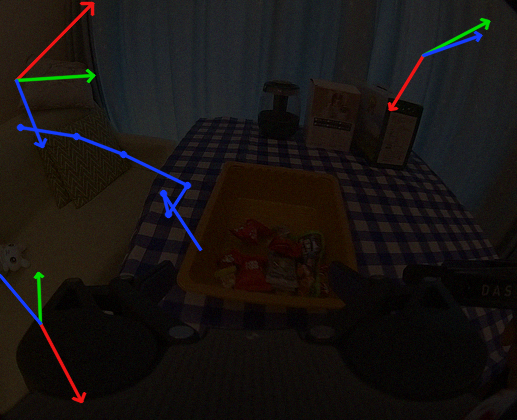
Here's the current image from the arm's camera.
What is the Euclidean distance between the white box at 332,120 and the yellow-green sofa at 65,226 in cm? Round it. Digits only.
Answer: 109
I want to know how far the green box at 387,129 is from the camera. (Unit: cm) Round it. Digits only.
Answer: 53
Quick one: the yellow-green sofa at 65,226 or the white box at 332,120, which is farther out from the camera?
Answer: yellow-green sofa
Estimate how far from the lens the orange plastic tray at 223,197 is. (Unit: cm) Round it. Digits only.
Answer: 40
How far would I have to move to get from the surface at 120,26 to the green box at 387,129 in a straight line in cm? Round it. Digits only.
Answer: 132
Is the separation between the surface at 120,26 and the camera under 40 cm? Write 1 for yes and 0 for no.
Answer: 0
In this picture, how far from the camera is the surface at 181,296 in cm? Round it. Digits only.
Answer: 31
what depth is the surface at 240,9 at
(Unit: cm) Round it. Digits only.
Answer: 70
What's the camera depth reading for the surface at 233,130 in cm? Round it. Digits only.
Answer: 73
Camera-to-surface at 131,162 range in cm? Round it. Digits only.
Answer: 115
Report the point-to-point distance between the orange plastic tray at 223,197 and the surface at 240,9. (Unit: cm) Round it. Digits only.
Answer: 80
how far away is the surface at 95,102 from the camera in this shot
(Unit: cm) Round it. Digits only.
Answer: 103
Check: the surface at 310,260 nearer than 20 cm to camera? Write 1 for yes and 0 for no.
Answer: 0
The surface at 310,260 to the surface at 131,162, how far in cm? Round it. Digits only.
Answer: 114
